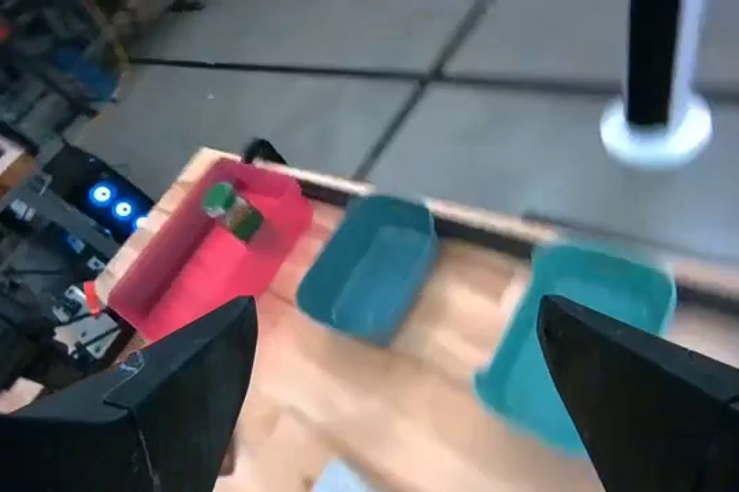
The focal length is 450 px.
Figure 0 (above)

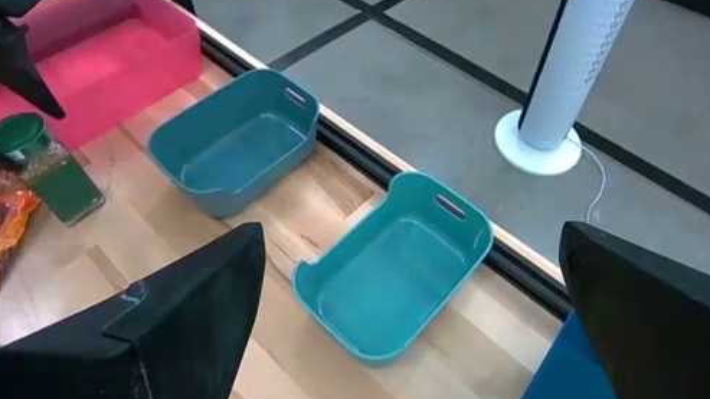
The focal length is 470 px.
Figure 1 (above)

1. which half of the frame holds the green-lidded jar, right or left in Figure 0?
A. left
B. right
A
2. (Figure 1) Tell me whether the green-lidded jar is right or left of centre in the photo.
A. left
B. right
A
